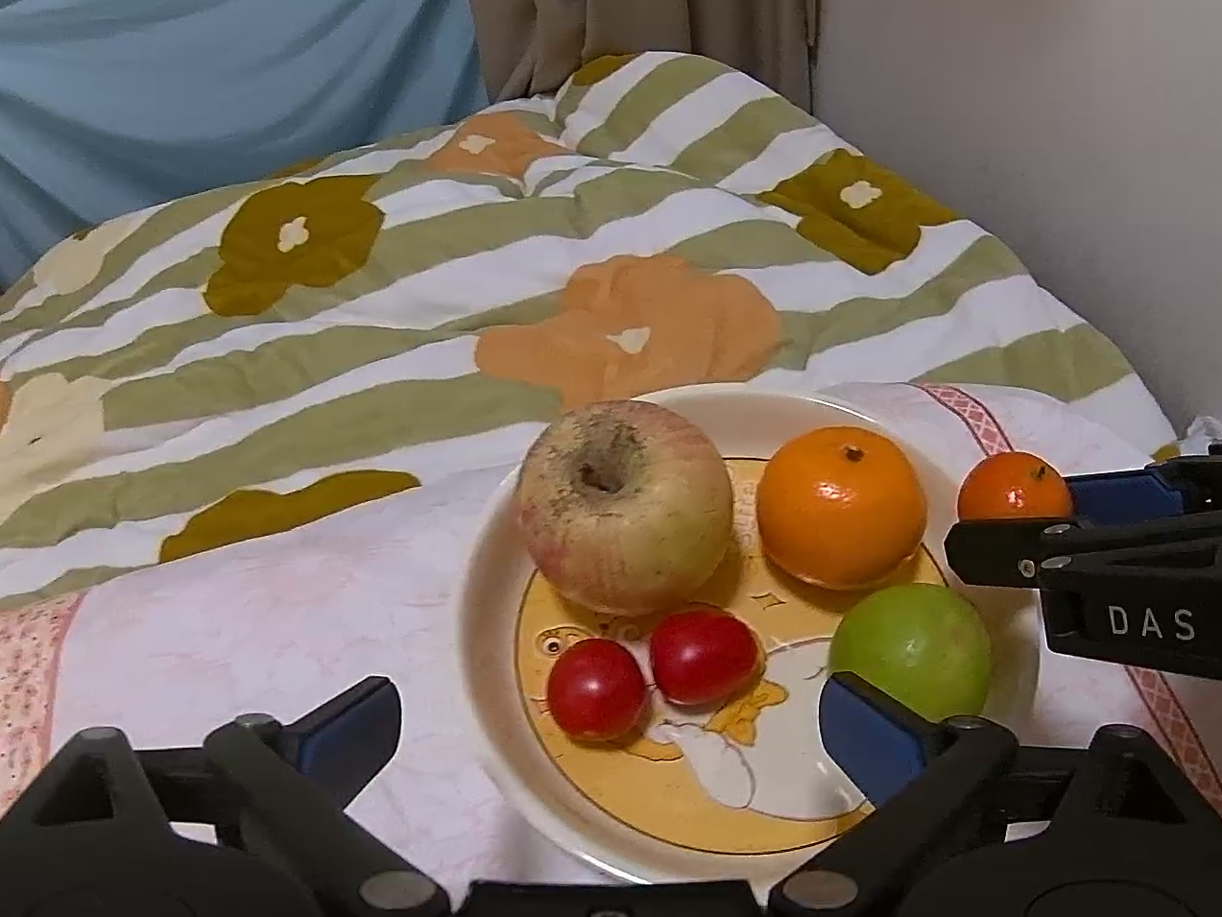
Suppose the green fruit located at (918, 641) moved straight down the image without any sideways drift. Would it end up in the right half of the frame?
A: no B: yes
B
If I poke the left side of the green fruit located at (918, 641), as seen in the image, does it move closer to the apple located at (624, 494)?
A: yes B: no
B
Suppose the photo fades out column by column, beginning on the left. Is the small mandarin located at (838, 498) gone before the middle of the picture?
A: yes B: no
B
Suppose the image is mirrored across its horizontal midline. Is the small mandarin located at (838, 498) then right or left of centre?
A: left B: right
B
